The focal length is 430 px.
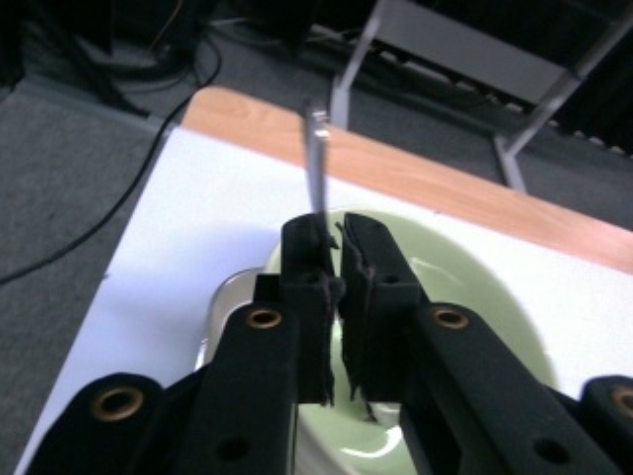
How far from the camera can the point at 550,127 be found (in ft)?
7.304

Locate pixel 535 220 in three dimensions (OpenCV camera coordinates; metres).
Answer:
(0.205, -0.016, 0.417)

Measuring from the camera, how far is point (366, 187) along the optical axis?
350 mm

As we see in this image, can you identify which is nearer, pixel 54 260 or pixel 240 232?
pixel 240 232

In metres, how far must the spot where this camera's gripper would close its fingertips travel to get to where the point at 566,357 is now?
0.240

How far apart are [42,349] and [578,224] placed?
82.9cm

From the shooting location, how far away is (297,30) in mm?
1425

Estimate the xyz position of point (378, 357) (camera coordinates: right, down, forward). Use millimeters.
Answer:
(11, 21, 78)

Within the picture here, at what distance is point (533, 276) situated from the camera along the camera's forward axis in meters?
0.325

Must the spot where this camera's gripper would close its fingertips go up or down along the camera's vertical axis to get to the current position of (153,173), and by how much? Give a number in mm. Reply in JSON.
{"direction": "up", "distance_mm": 46}

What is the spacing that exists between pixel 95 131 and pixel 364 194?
40.15 inches

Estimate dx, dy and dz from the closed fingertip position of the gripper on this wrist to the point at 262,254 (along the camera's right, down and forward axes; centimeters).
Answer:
(-3.4, 0.2, 12.6)

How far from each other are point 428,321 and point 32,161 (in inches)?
44.75

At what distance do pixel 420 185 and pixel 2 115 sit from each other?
1.095m

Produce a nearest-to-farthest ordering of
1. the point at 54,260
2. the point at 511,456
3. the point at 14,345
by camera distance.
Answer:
the point at 511,456 → the point at 14,345 → the point at 54,260

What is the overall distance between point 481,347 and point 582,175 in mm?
2296

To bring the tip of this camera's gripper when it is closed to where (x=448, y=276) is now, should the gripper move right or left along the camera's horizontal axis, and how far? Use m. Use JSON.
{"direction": "right", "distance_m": 0.059}

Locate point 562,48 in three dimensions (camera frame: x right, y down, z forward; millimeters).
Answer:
(886, -683, 1596)

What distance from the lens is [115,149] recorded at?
107.7 centimetres

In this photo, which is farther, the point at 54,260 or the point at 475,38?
the point at 475,38

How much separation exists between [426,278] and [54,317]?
792 millimetres

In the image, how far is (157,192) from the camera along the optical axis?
239mm

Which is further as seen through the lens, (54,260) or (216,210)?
(54,260)

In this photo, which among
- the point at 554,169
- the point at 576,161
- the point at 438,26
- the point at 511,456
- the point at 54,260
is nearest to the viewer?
the point at 511,456

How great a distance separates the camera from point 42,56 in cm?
111.2

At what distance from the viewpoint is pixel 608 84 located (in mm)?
2024

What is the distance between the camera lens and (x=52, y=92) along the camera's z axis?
1.101m
